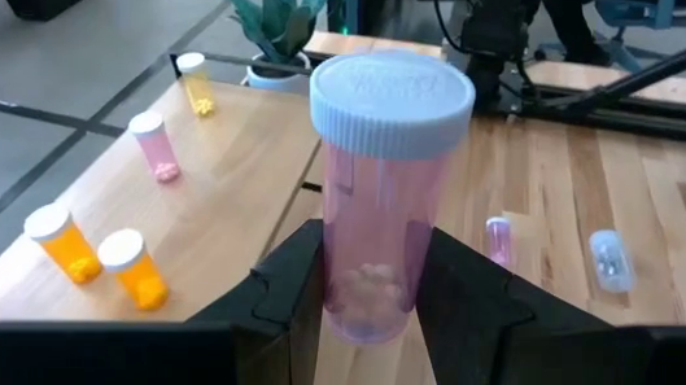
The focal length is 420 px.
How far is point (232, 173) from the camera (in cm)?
38.3
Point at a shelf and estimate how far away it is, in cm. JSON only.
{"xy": [231, 205], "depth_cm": 35.6}
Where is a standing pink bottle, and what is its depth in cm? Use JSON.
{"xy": [154, 145], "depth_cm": 35.2}
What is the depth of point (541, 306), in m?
0.06
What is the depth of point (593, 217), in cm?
52.4
